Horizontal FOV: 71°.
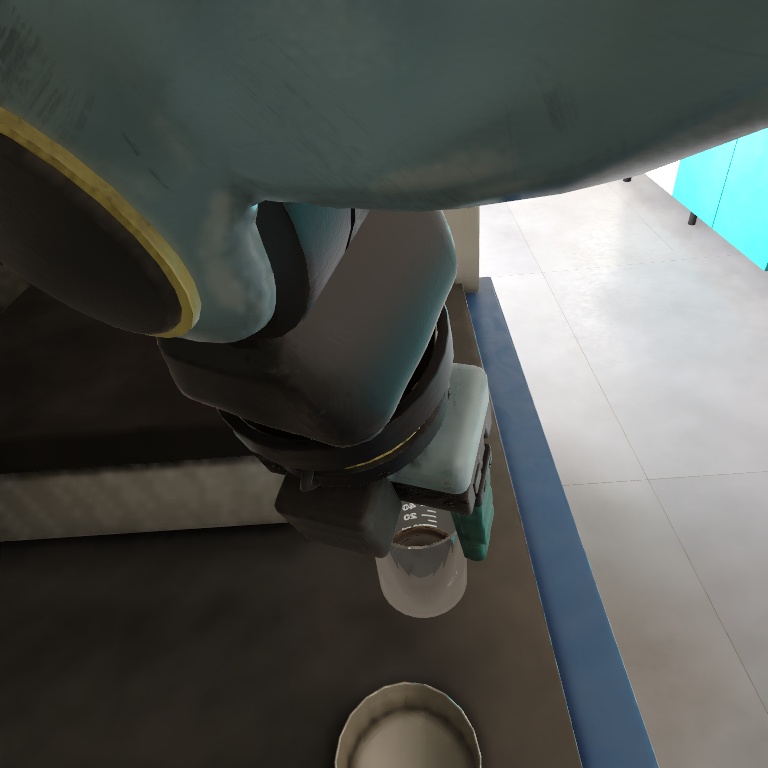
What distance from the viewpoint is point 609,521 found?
4.405 feet

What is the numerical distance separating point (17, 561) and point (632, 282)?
232.0cm

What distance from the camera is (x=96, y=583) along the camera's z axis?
35.5cm

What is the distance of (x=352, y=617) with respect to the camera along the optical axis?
1.046 ft

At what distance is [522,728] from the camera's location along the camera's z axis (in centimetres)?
26.5

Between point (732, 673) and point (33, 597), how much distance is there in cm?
121.7

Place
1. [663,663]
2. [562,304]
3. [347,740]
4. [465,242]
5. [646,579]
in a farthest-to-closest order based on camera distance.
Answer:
[562,304], [646,579], [663,663], [465,242], [347,740]

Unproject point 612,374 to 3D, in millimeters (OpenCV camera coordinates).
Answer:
(756, -31, 1784)

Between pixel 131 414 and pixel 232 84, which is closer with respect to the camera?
pixel 232 84

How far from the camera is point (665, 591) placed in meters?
1.19

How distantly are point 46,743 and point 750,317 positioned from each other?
2.29 meters

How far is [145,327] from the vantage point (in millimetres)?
84

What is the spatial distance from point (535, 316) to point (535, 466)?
1.78m

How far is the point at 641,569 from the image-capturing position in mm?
1234

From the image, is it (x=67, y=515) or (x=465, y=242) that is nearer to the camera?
(x=67, y=515)

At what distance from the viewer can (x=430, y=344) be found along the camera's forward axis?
14.7 centimetres

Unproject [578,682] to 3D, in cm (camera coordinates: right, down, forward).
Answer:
(10.6, 16.2, 29.3)

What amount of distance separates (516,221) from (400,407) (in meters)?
2.92

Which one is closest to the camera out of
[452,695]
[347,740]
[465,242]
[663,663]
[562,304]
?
[347,740]

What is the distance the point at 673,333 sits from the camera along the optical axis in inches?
75.85

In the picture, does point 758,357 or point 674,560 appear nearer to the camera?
point 674,560

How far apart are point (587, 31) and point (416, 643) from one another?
1.047 ft

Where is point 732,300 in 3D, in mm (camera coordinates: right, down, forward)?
(1327, -318, 2053)
